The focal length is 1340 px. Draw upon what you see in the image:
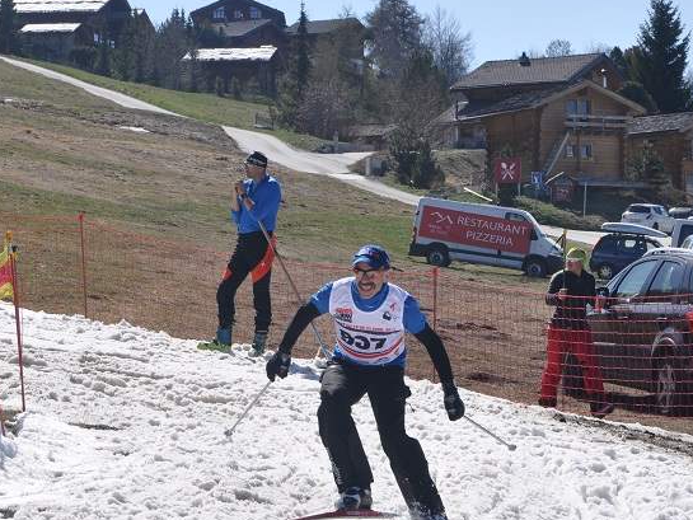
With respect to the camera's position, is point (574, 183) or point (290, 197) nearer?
point (290, 197)

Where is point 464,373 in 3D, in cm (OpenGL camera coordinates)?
(142, -136, -1605)

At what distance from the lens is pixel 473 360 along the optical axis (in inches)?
679

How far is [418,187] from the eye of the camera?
63.5 metres

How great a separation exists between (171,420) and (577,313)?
5.06 m

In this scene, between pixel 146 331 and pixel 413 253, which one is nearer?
pixel 146 331

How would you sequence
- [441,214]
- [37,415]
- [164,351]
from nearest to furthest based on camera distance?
[37,415]
[164,351]
[441,214]

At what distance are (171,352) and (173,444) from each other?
14.2ft

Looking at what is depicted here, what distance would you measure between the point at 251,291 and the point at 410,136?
45.1 m

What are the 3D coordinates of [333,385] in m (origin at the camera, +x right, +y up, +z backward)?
(-0.08, -0.78, -8.29)

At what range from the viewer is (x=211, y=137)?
6285cm

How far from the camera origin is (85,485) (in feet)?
28.3

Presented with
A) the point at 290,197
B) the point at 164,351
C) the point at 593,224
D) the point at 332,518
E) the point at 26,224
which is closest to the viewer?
the point at 332,518

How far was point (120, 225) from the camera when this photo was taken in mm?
30286

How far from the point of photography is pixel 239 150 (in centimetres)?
6080

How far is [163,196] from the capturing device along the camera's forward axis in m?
39.4

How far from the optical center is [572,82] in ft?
258

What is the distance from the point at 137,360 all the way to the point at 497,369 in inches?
198

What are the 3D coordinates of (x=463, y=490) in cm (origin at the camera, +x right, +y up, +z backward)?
(82, -161, -928)

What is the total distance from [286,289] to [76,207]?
35.0 ft

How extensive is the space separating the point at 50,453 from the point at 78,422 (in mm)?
1241

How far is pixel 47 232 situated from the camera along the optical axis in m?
24.5

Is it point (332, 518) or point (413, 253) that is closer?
point (332, 518)
